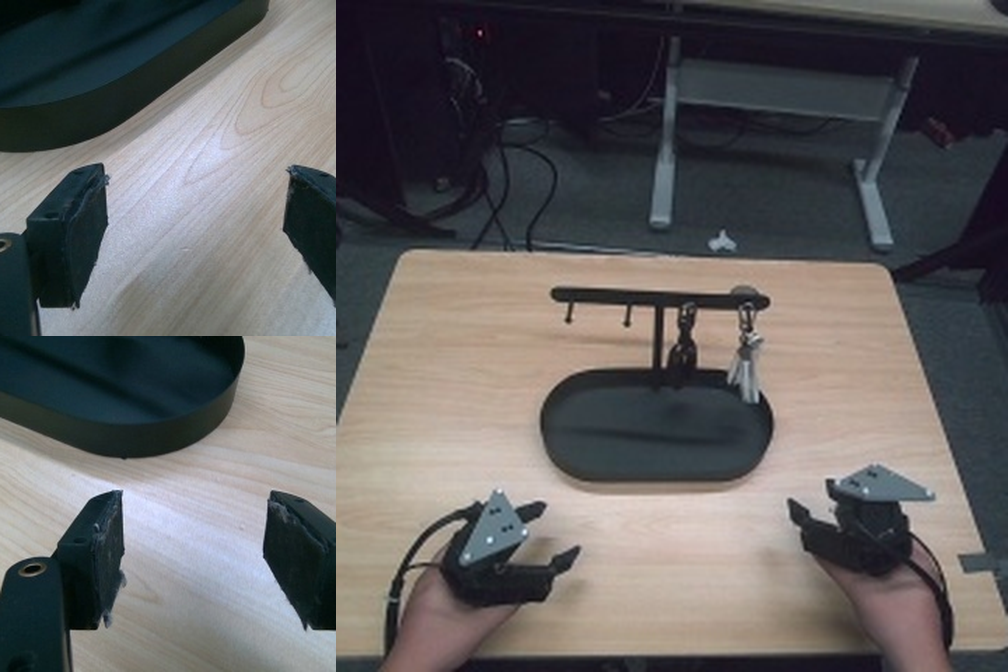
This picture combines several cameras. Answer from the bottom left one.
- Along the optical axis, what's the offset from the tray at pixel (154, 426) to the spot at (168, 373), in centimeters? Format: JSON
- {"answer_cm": 6.4}
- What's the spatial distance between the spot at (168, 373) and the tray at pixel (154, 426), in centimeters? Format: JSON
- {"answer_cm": 8.6}
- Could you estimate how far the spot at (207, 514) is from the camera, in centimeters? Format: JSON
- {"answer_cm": 17.4}
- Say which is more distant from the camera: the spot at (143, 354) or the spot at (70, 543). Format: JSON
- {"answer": "spot at (143, 354)"}
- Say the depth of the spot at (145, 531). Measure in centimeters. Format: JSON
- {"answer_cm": 16.8}
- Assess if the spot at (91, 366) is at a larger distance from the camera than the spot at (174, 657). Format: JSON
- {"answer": true}
